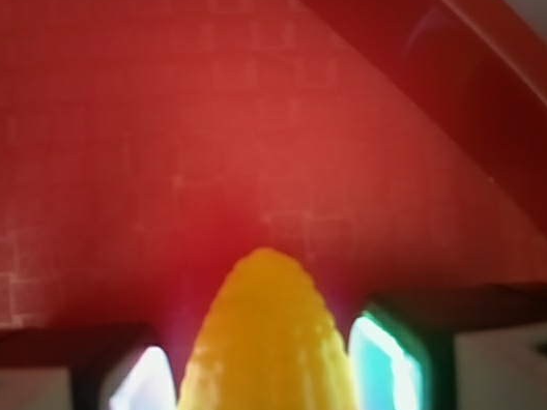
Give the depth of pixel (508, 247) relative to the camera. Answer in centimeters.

7.6 centimeters

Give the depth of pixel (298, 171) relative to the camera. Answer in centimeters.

7.1 centimeters

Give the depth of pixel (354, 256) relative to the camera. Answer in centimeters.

7.2 centimeters

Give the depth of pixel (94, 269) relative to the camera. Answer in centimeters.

6.5 centimeters

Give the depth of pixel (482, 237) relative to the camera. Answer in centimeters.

7.5 centimeters

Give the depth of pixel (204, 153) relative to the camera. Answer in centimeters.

6.9 centimeters

